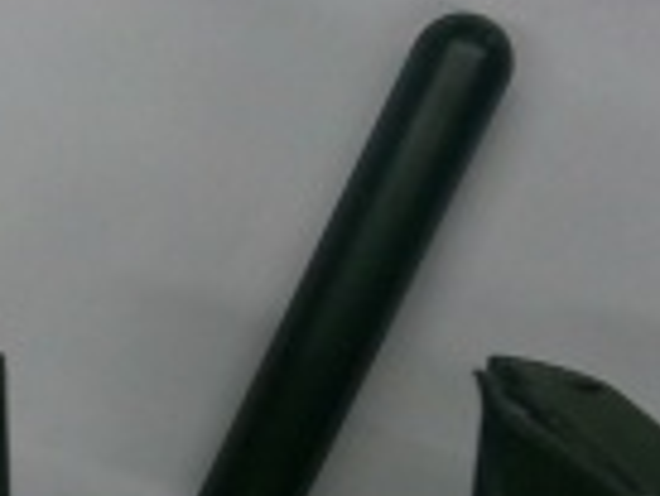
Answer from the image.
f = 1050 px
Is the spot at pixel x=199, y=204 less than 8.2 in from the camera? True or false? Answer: True.
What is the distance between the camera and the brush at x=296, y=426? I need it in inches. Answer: 4.7 in.
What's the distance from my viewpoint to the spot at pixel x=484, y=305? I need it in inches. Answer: 5.2 in.
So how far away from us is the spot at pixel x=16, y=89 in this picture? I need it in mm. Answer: 129 mm.
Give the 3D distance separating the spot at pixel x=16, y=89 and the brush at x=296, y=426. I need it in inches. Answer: 2.1 in.
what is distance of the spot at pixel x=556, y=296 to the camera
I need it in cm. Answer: 13.2 cm.
